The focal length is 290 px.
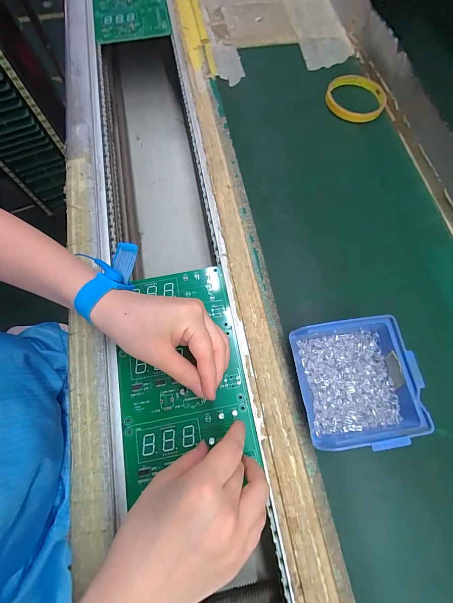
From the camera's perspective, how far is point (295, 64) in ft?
1.485

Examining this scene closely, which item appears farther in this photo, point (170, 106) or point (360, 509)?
point (170, 106)

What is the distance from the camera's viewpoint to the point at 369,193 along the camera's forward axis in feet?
1.199

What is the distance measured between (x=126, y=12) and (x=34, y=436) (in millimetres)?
689

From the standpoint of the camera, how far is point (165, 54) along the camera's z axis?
0.547 m

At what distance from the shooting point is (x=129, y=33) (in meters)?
0.507

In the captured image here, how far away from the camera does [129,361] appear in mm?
304

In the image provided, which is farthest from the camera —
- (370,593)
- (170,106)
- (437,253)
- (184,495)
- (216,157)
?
(170,106)

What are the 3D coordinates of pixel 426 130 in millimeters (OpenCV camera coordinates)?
(249, -213, 358)

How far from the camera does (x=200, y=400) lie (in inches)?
11.37

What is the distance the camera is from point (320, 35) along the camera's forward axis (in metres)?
0.471

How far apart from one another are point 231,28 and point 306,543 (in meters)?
0.712

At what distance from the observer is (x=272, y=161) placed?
1.241ft

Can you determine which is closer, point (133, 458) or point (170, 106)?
point (133, 458)

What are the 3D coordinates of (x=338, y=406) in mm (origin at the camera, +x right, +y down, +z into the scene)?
(104, 97, 265)

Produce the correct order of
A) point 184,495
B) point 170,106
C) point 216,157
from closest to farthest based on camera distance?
point 184,495 → point 216,157 → point 170,106

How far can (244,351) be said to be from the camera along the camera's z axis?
30.1cm

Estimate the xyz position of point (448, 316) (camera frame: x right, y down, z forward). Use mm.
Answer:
(237, 16, 307)

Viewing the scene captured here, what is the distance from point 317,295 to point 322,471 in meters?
0.178

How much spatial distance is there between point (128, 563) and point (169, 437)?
10.7 centimetres

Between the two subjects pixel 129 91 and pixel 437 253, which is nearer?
pixel 437 253

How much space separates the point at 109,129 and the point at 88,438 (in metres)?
0.449

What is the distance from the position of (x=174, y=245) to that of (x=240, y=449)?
0.341 m
